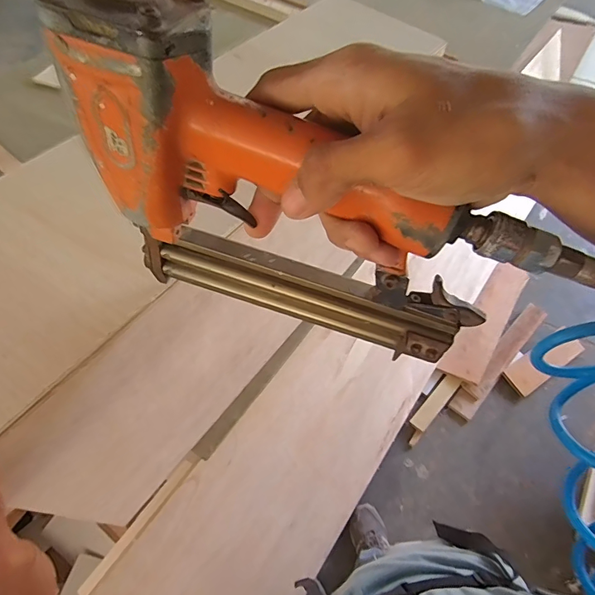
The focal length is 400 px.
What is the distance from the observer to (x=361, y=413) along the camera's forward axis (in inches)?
47.53

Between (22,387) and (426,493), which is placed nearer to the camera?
(22,387)

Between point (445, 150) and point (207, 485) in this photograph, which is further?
point (207, 485)

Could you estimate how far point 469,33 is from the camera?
4.603ft

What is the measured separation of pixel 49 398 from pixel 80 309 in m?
0.07

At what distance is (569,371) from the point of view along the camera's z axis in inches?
10.59

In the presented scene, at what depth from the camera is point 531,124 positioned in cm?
15.7

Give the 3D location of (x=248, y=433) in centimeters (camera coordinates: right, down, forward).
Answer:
(-10.5, 29.3, 84.8)

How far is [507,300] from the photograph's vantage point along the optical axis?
1727 millimetres

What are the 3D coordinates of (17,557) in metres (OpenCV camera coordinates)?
(-0.158, 0.147, 0.218)

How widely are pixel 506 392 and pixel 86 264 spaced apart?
1.55 meters

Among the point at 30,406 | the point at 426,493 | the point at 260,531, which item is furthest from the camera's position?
the point at 426,493

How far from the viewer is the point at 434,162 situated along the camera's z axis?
158 mm

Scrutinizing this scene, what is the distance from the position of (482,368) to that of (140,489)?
1349 mm

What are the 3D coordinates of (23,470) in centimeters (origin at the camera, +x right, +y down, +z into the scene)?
(-19.7, 12.5, 28.2)

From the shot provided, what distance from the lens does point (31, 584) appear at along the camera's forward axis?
22.2 centimetres

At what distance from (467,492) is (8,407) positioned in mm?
1452

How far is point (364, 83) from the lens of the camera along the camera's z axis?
0.17 m

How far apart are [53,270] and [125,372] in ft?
0.31

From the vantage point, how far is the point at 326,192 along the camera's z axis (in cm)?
18.1

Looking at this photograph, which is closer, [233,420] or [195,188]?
[195,188]

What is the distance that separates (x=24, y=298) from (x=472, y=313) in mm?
307

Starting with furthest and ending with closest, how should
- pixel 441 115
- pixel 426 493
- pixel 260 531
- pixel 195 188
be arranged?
pixel 426 493 → pixel 260 531 → pixel 195 188 → pixel 441 115
